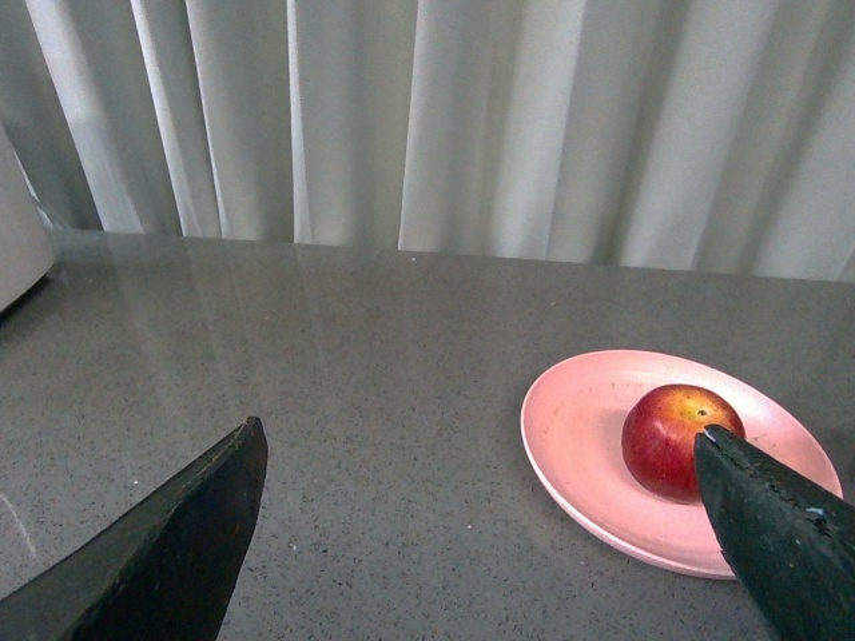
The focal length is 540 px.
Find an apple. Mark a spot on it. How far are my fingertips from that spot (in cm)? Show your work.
Where the fingertips would meet: at (473, 440), depth ≈ 10.2 cm
Apple: at (663, 423), depth ≈ 36.0 cm
Ahead = object depth - fingertip depth = 36.0 - 10.2 = 25.8 cm
Right of the fingertips ≈ 15.2 cm
Down from the fingertips ≈ 4.4 cm
Total distance = √(ahead² + right² + down²) = √(25.8² + 15.2² + 4.4²) = 30.3 cm
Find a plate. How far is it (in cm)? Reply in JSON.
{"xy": [577, 406], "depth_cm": 46.3}
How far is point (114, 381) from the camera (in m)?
0.499
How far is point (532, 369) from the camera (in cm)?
51.9
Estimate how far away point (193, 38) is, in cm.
60.6
